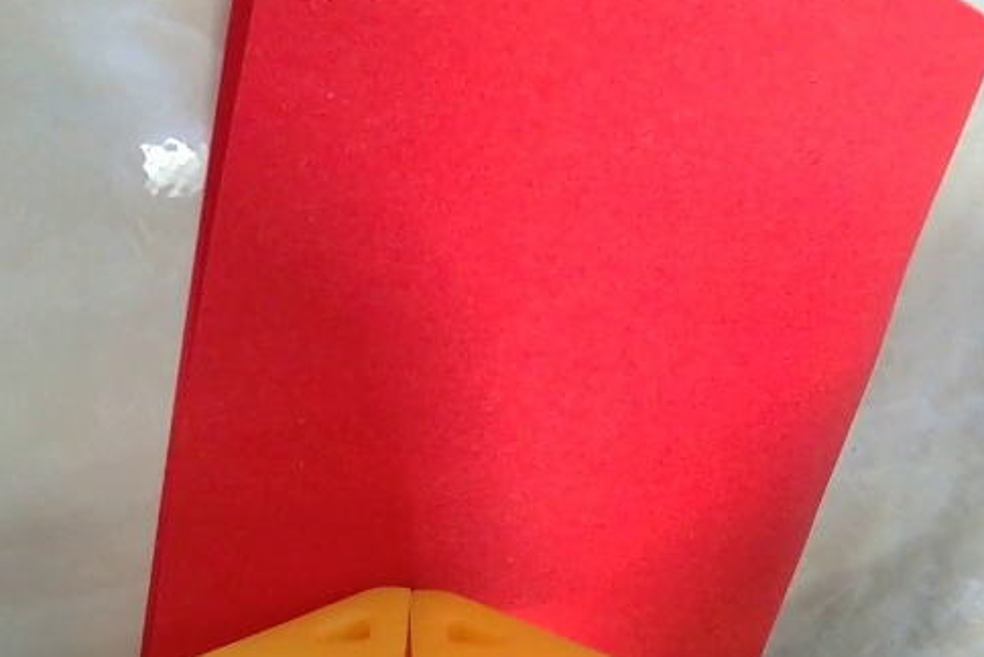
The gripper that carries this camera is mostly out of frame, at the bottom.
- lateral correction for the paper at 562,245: 1.6 cm right
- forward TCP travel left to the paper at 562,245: 1.4 cm
